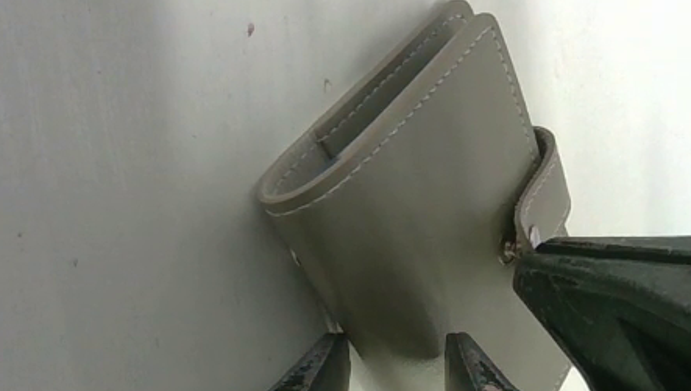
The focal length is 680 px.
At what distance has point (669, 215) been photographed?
27.9 cm

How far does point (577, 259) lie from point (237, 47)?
0.08 meters

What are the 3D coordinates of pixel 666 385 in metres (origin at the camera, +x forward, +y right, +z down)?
(0.112, 0.057, 0.033)

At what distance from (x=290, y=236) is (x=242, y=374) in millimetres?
30

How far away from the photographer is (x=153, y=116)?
121 millimetres

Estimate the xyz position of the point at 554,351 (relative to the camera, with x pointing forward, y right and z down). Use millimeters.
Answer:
(178, 58, 43)

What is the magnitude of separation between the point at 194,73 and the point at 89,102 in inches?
0.78

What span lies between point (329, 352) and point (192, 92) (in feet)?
0.18

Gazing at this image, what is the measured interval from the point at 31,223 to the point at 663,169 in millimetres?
244

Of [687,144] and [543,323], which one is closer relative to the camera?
[543,323]

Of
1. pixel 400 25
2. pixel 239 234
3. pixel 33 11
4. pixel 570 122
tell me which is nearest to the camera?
pixel 33 11

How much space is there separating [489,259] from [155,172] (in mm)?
77

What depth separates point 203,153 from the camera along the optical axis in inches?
5.02

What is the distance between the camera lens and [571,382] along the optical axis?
9.00 inches

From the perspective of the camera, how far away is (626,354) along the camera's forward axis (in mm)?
122

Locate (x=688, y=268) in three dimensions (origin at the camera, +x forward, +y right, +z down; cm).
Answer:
(11.0, 5.9, 1.2)

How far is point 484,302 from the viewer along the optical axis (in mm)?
156

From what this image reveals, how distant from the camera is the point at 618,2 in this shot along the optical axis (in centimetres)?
23.4

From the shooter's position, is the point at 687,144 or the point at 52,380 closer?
the point at 52,380

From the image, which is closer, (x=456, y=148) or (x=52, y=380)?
(x=52, y=380)

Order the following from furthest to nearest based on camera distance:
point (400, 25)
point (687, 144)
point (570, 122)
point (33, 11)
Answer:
1. point (687, 144)
2. point (570, 122)
3. point (400, 25)
4. point (33, 11)

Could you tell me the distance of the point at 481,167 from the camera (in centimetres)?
15.0

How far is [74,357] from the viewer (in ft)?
0.37
